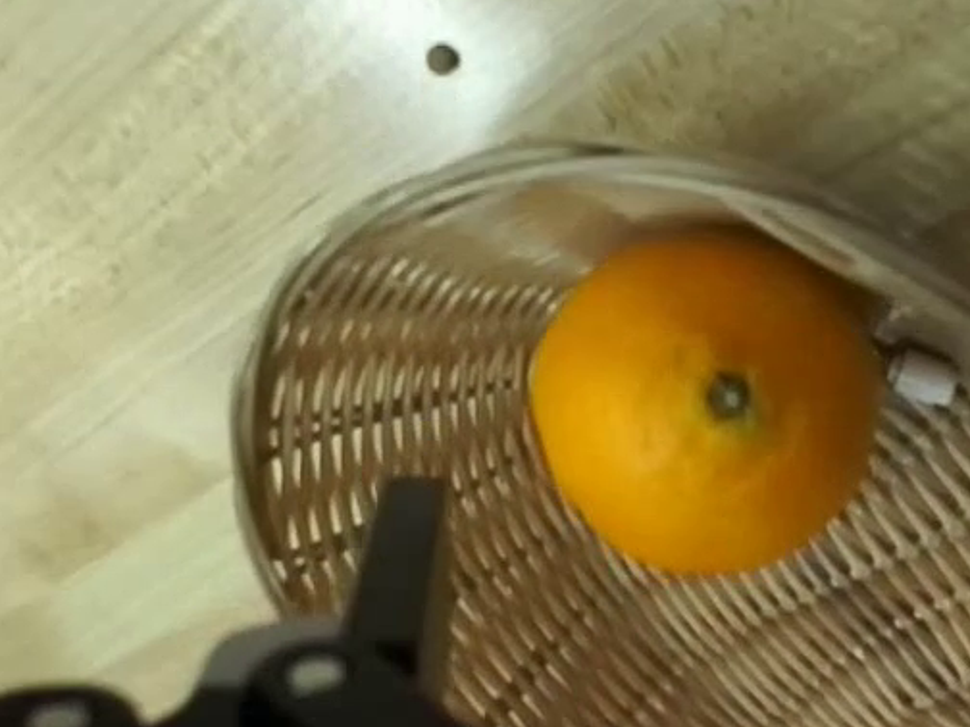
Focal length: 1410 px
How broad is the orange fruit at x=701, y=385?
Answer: 5.5 centimetres
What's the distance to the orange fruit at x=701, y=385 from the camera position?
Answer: 21.0 centimetres
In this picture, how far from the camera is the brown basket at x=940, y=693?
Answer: 27.5 centimetres
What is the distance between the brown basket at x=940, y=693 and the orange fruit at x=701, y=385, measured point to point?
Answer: 10.3 centimetres
